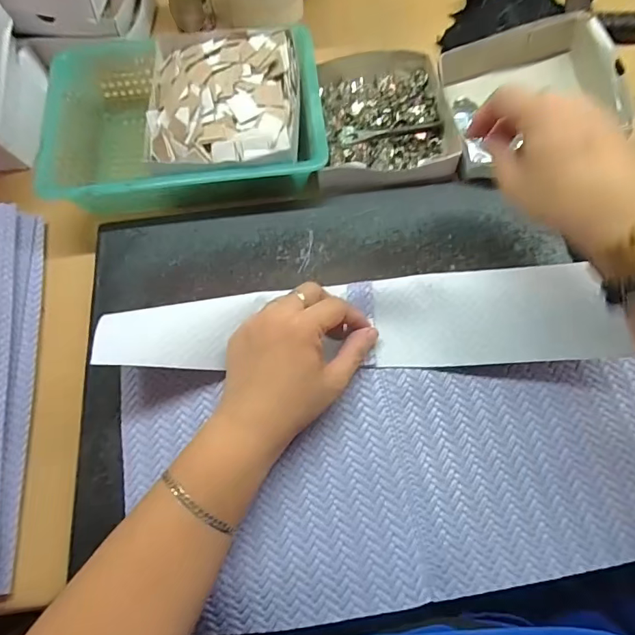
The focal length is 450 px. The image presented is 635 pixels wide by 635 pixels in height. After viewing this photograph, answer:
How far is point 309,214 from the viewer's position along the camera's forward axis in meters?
0.40

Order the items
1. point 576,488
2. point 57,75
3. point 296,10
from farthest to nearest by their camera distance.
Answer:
1. point 296,10
2. point 57,75
3. point 576,488

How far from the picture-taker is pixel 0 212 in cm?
40.4

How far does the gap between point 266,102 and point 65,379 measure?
29.6 cm

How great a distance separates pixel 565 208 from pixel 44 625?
380mm

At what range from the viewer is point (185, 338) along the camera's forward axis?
33.2 cm

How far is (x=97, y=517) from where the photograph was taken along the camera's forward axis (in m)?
0.32

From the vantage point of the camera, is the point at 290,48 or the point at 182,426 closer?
the point at 182,426

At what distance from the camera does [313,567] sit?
0.30 m

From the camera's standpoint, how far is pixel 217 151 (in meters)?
0.38

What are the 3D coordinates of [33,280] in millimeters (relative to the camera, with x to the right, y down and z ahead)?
(-251, -33, 400)

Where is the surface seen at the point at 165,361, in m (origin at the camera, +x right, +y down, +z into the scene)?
(-0.108, 0.031, 0.319)

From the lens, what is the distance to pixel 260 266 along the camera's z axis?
0.39 metres

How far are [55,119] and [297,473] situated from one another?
0.38 metres

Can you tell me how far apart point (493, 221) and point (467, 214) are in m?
0.02

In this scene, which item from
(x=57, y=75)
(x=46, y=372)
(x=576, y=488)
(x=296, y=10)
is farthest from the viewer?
(x=296, y=10)

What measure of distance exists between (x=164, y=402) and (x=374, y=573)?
0.19m

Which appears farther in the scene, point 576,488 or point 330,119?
point 330,119

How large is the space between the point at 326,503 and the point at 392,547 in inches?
2.07

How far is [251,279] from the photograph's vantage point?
0.38 meters

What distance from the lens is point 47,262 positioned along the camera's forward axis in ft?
1.34

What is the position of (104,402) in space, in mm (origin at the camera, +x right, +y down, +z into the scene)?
(-164, 66, 346)

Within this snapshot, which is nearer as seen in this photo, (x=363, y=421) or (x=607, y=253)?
(x=607, y=253)
